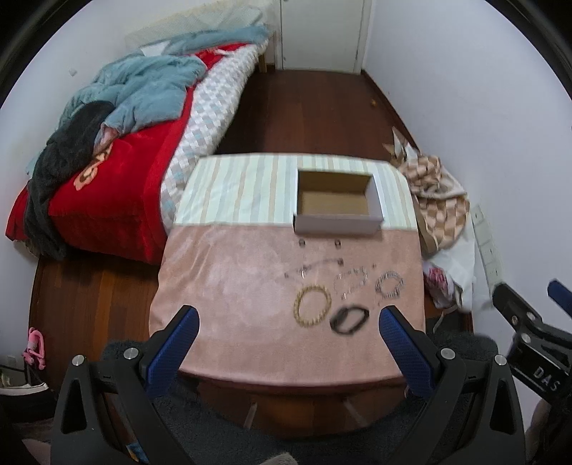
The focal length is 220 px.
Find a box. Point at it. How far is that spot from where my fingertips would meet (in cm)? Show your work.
Where the fingertips would meet: at (287, 299), depth: about 13.1 cm
Box: at (338, 204), depth: about 49.4 cm
Forward = object depth - fingertip depth = 49.4 - 13.1 = 36.3 cm
Right of the fingertips: about 11.8 cm
Down from the fingertips: about -12.3 cm
Total distance = sqrt(forward^2 + right^2 + down^2) = sqrt(36.3^2 + 11.8^2 + (-12.3)^2) = 40.1 cm
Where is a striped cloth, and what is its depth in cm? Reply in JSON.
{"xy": [253, 187], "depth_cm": 51.6}
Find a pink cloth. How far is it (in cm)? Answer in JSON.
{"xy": [227, 272], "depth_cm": 42.7}
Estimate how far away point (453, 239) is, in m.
0.693
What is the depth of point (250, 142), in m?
1.234
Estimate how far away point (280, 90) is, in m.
1.560
